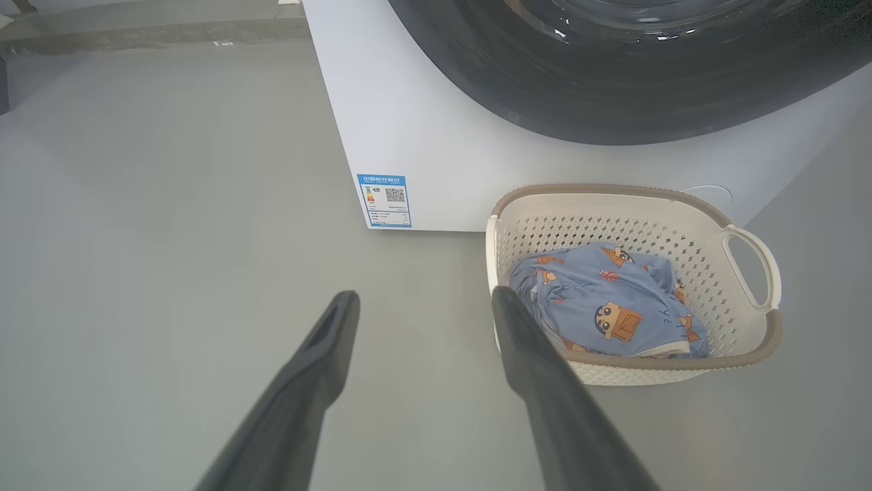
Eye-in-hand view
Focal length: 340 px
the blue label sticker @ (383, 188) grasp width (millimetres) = 66
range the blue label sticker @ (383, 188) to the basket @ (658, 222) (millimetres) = 368
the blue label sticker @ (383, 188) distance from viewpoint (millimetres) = 470
